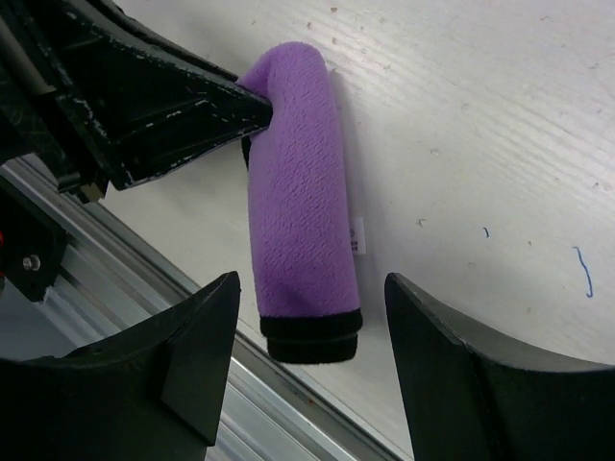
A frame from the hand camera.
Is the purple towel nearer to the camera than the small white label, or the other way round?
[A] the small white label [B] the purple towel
[B] the purple towel
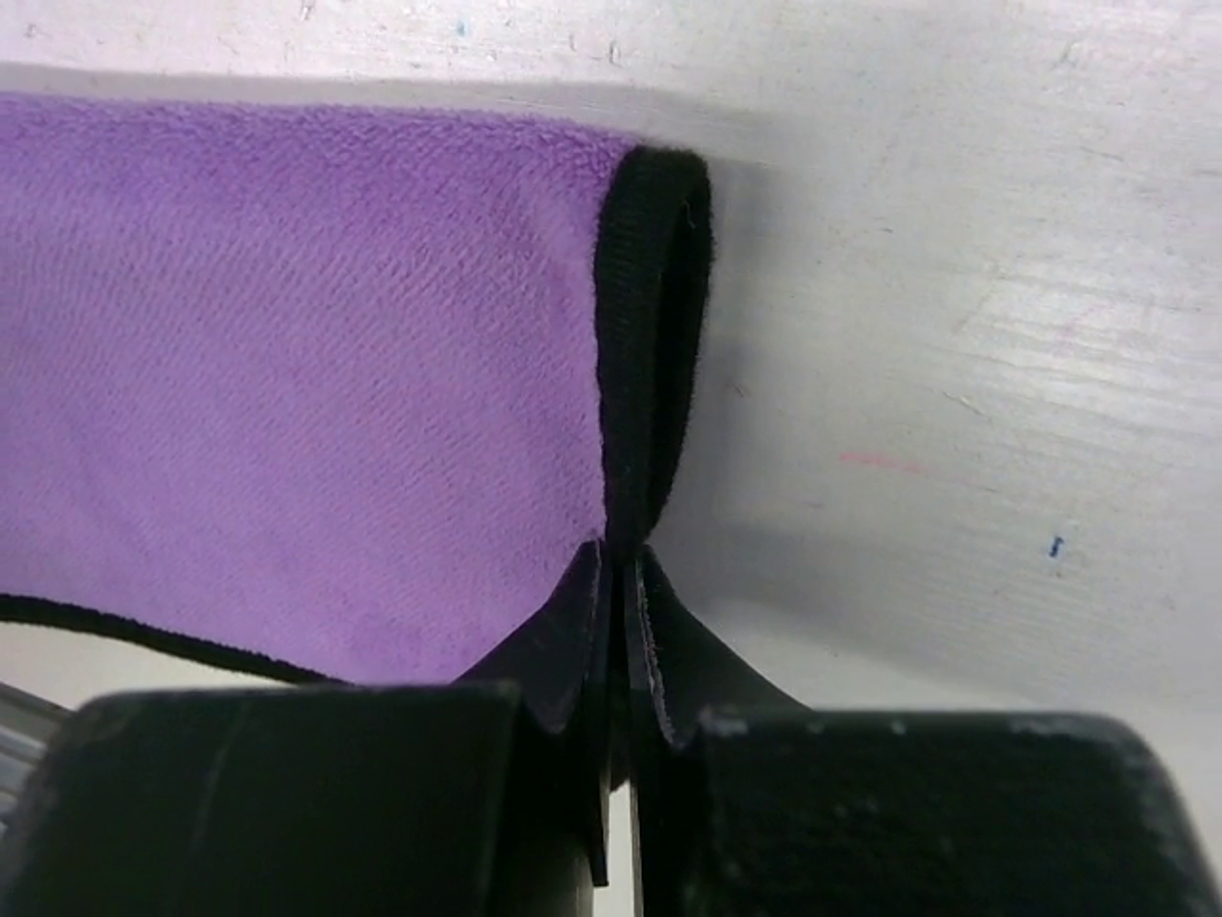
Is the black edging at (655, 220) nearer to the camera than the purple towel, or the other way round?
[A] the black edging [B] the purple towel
[A] the black edging
